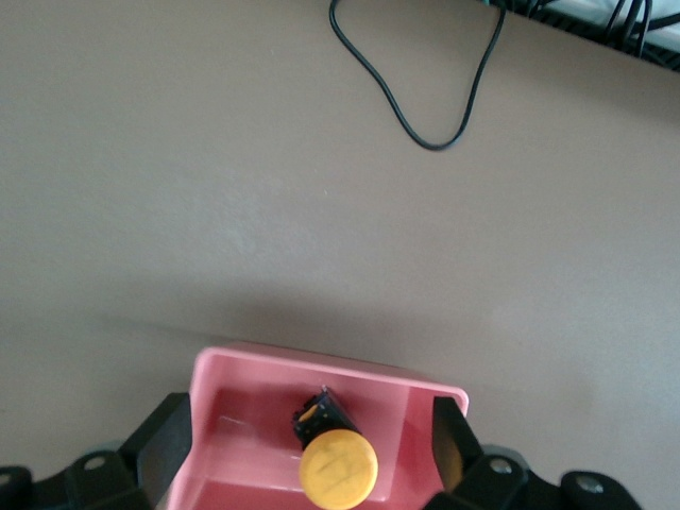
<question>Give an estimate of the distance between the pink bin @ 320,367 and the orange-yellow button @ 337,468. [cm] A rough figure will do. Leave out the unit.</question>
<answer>5</answer>
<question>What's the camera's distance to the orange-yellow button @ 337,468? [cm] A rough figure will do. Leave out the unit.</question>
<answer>20</answer>
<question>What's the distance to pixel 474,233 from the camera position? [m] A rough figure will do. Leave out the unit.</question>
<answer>0.30</answer>
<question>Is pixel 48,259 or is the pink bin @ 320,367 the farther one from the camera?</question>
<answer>pixel 48,259</answer>
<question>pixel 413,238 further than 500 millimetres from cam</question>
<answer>No</answer>
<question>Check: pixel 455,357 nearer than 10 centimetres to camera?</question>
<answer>No</answer>
